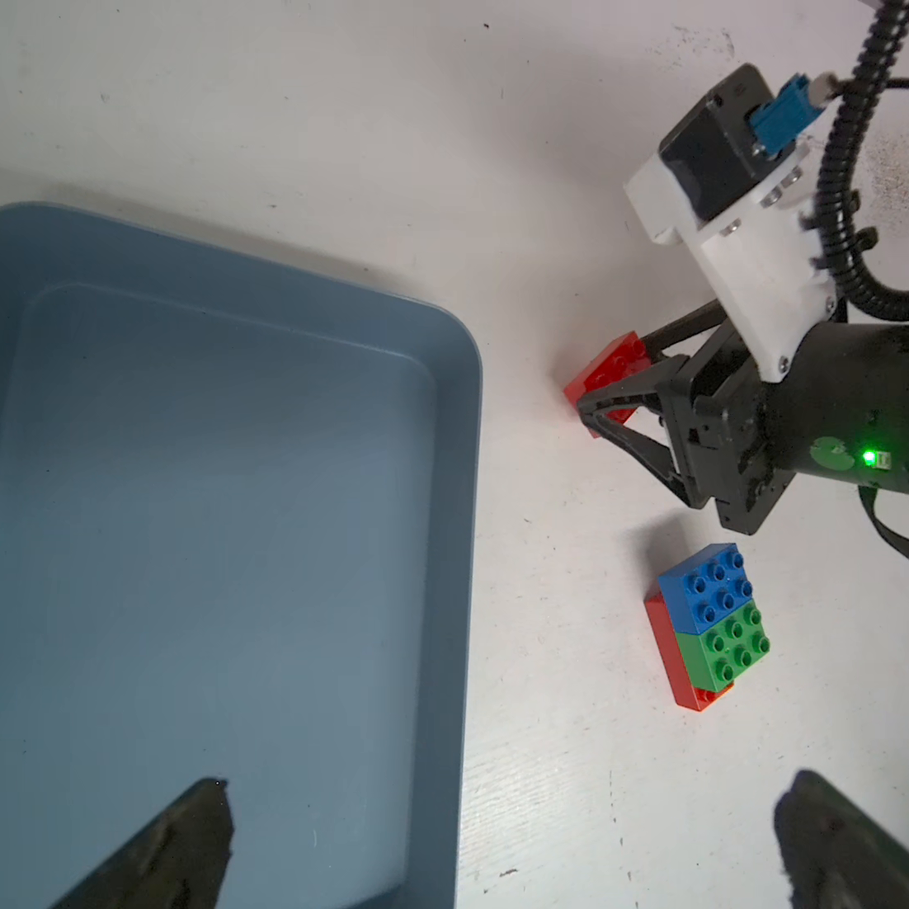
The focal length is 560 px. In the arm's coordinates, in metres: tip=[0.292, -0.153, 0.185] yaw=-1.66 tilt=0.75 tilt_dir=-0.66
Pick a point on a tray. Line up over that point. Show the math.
Tray: at (463, 515)
Spot straight below the gripper: (335, 658)
Gap right in the image ≈ 0.049 m
Gap up in the image ≈ 0.060 m
Image right, in the arm's axes = (cos(yaw), sin(yaw)) = (cos(-1.66), sin(-1.66)) = (-0.089, -0.996)
Image up, in the arm's axes = (-sin(yaw), cos(yaw)) = (0.996, -0.089)
Move = gap right * image right + gap up * image up = 0.049 * (-0.089, -0.996) + 0.060 * (0.996, -0.089) = (0.055, -0.054) m
Goal = tip + move = (0.292, -0.153) + (0.055, -0.054) = (0.347, -0.207) m
Length of the move = sqrt(0.055^2 + (-0.054)^2) = 0.077 m
Lined up before the move (within 0.02 m)? 0.077 >= 0.02, so no
